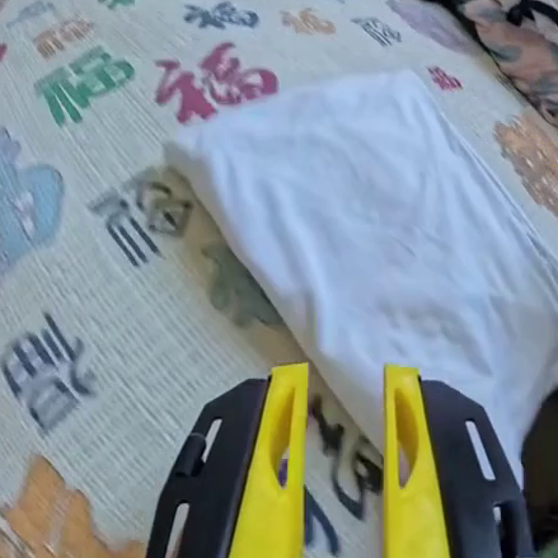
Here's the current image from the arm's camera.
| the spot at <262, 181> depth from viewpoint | 0.285 meters. |
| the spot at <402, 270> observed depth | 0.276 meters. |
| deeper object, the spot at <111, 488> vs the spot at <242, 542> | The spot at <111, 488>. |
